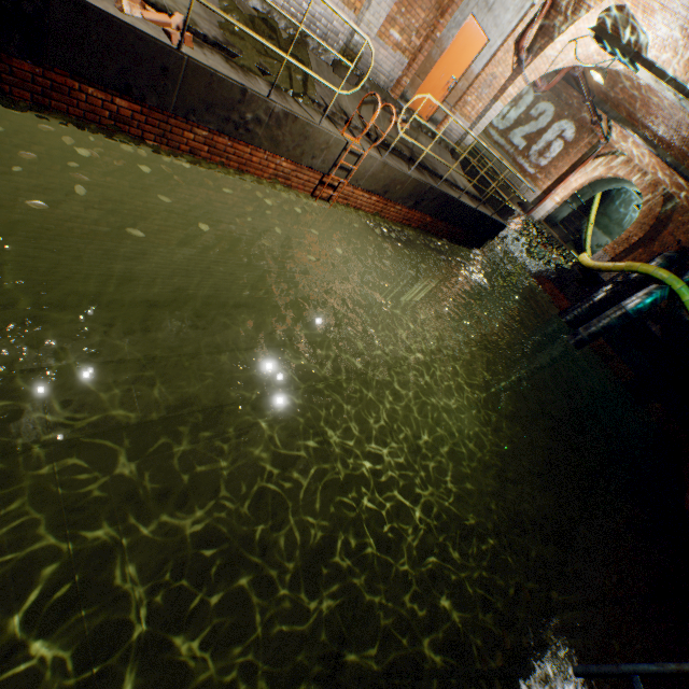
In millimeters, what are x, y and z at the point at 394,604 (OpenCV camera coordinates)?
(1023, 5315, 7043)

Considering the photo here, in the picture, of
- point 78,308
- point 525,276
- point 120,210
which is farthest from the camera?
point 525,276

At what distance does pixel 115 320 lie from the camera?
6.55 m

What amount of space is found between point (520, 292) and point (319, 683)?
16.3 meters

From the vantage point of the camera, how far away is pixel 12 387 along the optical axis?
17.5 ft

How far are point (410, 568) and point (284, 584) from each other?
10.2ft

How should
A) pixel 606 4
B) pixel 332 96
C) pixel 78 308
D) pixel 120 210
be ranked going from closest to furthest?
pixel 120 210 → pixel 78 308 → pixel 332 96 → pixel 606 4

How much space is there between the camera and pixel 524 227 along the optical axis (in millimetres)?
16766

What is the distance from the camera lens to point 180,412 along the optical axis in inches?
267

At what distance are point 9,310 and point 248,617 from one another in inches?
249

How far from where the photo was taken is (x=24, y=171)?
4285 millimetres

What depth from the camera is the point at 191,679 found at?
4895 millimetres

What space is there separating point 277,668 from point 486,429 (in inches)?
435

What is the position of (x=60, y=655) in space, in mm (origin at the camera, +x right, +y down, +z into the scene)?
(-3506, 3839, 4258)

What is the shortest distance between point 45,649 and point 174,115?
6916 mm

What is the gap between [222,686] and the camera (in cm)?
502

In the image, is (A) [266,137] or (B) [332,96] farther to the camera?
(B) [332,96]

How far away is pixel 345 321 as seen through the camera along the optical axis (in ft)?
36.9

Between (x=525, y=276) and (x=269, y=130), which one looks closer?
(x=269, y=130)

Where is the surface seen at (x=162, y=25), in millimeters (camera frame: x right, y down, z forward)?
(-2179, -3811, 4113)

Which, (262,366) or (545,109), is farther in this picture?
(545,109)

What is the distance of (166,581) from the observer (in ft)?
17.6

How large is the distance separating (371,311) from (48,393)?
29.9 ft
